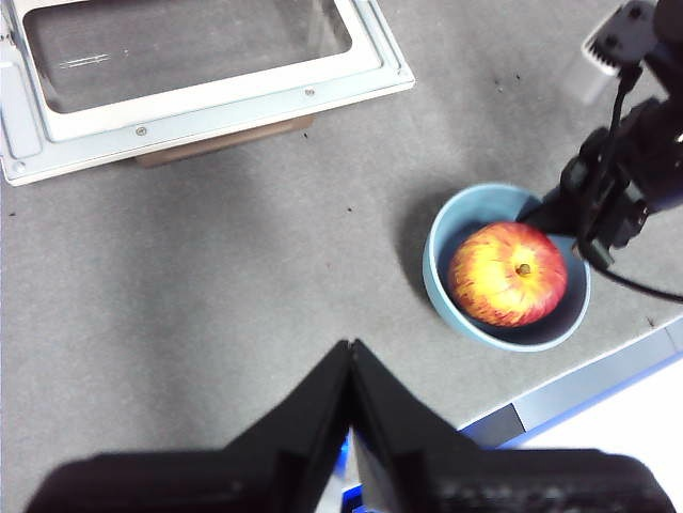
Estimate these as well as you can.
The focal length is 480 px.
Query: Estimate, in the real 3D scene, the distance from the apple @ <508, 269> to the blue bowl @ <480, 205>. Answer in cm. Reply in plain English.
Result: Just about 5.8 cm.
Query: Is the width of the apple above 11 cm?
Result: no
